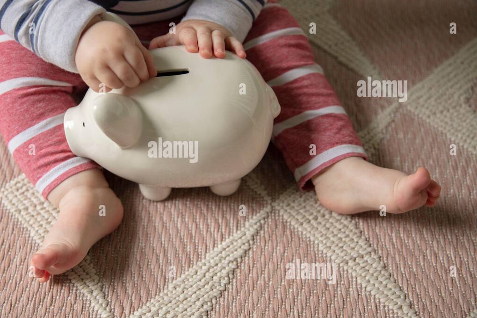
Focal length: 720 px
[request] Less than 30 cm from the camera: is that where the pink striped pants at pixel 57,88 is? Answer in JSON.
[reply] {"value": false}
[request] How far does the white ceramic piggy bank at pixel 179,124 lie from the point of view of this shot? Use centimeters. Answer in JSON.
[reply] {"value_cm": 59.8}
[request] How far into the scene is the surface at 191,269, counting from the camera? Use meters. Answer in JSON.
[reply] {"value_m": 0.666}
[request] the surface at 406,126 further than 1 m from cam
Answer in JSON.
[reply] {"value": false}
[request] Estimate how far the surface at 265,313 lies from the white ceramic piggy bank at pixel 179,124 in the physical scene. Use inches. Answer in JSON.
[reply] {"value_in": 7.5}
